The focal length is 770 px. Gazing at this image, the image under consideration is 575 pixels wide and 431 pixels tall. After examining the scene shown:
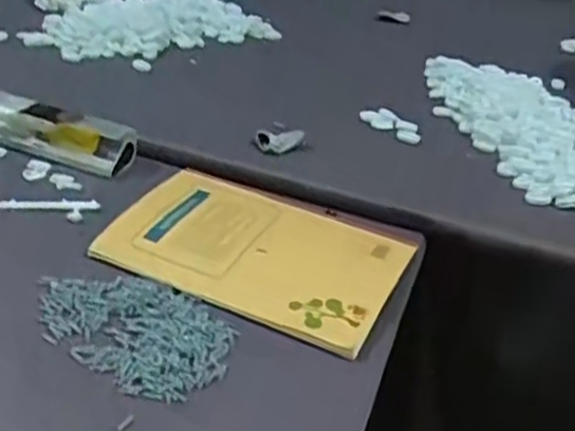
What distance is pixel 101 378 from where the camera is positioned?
45.3cm

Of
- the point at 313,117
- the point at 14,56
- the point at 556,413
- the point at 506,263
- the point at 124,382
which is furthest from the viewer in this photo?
the point at 313,117

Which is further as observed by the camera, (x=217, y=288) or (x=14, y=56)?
(x=14, y=56)

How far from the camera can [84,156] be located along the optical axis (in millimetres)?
674

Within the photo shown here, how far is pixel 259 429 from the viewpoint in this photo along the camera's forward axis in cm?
45.2

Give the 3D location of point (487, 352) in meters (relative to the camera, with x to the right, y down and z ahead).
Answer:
(0.179, 0.123, 0.693)

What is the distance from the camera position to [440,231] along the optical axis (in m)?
0.631

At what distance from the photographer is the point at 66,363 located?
0.463 metres

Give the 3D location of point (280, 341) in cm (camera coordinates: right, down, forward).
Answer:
(-0.5, 8.2, 50.0)

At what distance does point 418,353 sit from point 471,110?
0.279 m

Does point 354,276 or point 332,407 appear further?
point 354,276

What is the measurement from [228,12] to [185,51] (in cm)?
14.2

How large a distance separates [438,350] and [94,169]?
0.351 m

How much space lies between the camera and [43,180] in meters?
0.650

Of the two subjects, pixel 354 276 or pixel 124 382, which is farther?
pixel 354 276

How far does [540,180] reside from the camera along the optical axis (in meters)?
0.704

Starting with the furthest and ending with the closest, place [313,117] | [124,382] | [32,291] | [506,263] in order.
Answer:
1. [313,117]
2. [506,263]
3. [32,291]
4. [124,382]

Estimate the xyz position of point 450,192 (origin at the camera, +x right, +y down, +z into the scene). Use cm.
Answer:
(17.1, -2.4, 80.8)

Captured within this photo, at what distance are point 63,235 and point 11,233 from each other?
3.9 centimetres

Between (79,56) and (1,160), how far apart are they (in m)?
0.242

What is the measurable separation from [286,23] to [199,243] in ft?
3.526

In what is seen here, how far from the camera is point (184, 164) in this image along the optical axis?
2.338 feet

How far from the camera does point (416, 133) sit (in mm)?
786
